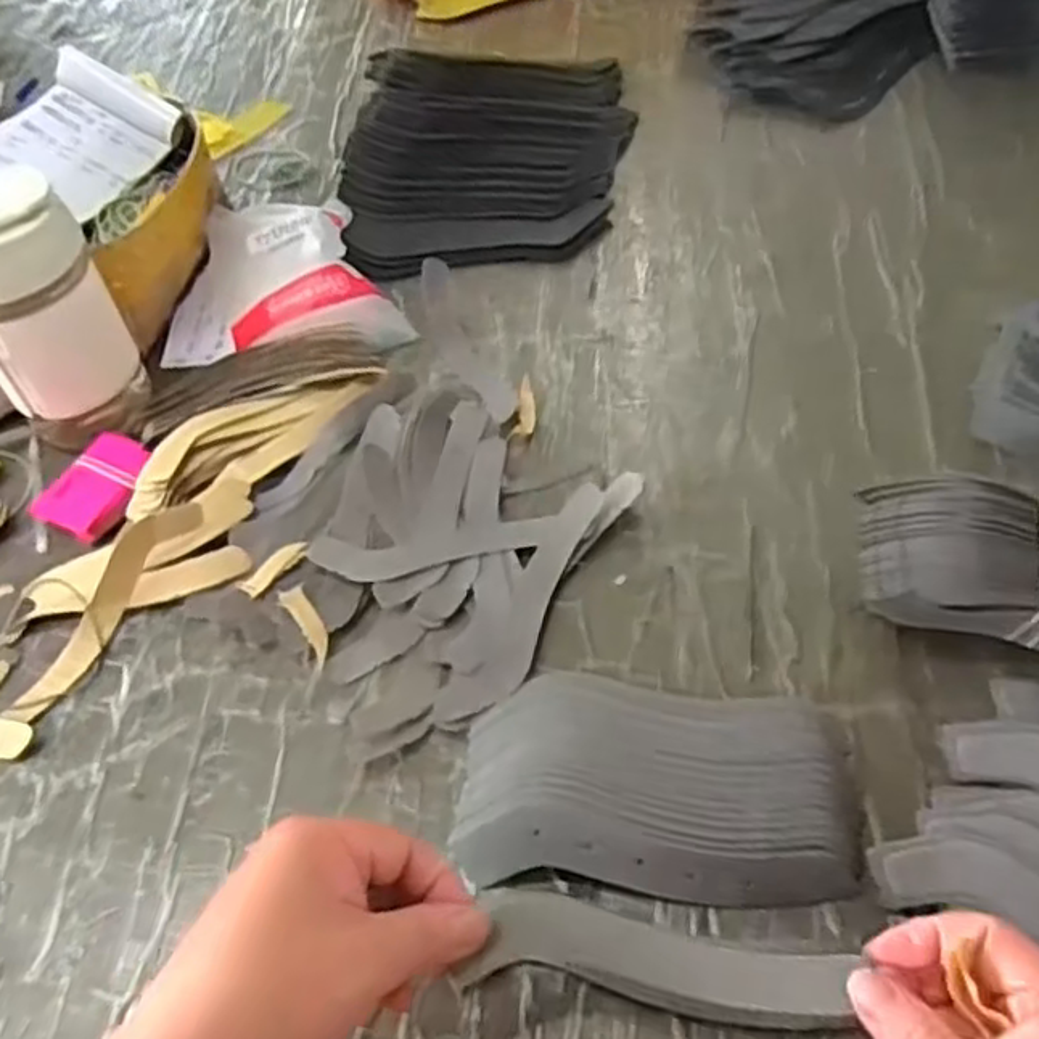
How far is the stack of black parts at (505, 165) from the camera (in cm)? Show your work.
Edges: (342, 154), (625, 152)
Physical size ≈ 21.6 cm
Size in the image = √((625 - 342)² + (154 - 152)²) = 283 px
Focal length ≈ 970 px
Distance from the camera = focal length × physical size / size in the image = 970 × 21.6 / 283 = 74.0 cm
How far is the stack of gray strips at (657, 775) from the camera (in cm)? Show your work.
Edges: (463, 780), (860, 812)
Physical size ≈ 17.8 cm
Size in the image = √((860 - 463)² + (812 - 780)²) = 398 px
Distance from the camera = focal length × physical size / size in the image = 970 × 17.8 / 398 = 43.4 cm
